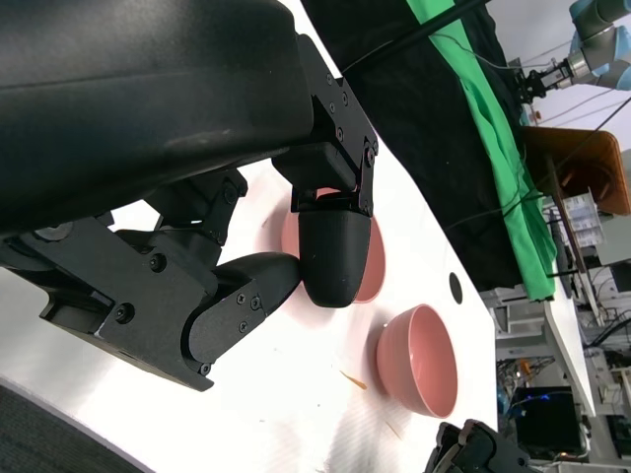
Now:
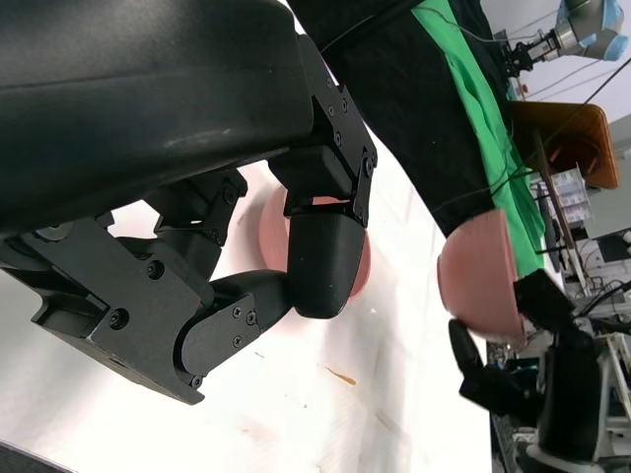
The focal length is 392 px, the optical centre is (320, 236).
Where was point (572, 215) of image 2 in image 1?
[584, 239]
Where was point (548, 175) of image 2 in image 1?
[560, 199]
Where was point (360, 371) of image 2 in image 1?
[372, 376]
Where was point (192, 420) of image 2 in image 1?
[216, 406]
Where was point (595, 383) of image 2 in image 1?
moved
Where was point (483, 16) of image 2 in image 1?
[498, 44]
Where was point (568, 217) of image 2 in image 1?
[580, 241]
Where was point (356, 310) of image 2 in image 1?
[369, 318]
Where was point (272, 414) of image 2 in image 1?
[288, 409]
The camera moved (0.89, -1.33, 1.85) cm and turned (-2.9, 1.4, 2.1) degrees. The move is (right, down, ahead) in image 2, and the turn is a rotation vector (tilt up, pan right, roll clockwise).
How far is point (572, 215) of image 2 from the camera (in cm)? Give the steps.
Same point in image 1: (584, 239)
Lens distortion: small
With the camera's turn undone = (584, 239) rotated by (2.9, -1.4, -2.1) degrees = (570, 210)
Disparity in y = 210 - 215 = -5 px, too small to triangulate
Depth: about 100.2 cm
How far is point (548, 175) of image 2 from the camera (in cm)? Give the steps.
Same point in image 1: (560, 199)
Lens distortion: small
With the camera's turn undone = (560, 199) rotated by (2.9, -1.4, -2.1) degrees = (547, 171)
Disparity in y = 171 - 175 = -4 px, too small to triangulate
Depth: about 95.8 cm
